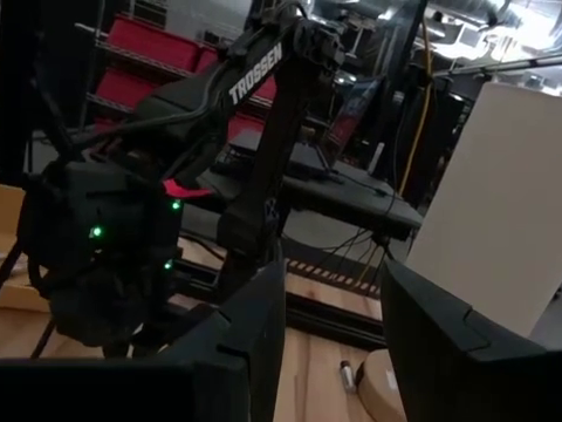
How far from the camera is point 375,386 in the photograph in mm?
477

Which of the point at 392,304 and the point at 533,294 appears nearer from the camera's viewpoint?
the point at 392,304

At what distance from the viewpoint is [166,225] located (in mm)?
337

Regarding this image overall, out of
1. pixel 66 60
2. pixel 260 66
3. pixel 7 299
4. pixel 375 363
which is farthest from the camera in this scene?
pixel 66 60

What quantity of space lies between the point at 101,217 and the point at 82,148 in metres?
0.065

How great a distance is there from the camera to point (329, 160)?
3.305 feet

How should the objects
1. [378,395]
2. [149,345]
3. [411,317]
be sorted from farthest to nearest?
[378,395] > [149,345] > [411,317]

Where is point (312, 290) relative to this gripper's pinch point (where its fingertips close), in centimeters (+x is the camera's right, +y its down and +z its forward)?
(4.7, 13.1, 61.4)

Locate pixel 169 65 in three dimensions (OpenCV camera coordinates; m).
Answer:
(-0.713, -0.929, 2.436)

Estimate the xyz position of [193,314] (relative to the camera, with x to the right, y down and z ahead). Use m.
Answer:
(-0.080, 0.095, 0.349)

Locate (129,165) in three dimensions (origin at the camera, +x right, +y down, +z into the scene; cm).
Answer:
(-12.3, -3.6, 31.0)

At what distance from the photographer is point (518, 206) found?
0.364 m

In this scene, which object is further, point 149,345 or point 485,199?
point 485,199

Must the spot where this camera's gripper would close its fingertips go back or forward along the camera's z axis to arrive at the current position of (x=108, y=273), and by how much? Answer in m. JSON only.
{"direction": "forward", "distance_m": 0.182}

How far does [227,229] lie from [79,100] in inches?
98.80

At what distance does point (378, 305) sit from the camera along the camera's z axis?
0.757 m

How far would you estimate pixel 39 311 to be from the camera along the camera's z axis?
0.452 m

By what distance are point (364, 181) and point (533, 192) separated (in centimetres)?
79.1

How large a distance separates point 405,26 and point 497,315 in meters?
0.825

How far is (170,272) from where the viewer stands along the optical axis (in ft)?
1.164

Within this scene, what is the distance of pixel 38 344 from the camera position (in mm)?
402

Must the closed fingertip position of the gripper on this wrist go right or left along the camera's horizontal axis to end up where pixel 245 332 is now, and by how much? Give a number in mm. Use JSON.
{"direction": "left", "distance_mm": 19}

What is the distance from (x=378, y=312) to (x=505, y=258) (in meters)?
0.383

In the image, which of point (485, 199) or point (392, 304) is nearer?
point (392, 304)

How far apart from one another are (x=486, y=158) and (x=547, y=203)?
0.226 feet

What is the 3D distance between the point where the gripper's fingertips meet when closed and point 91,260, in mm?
225

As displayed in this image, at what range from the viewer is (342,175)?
109.9 cm
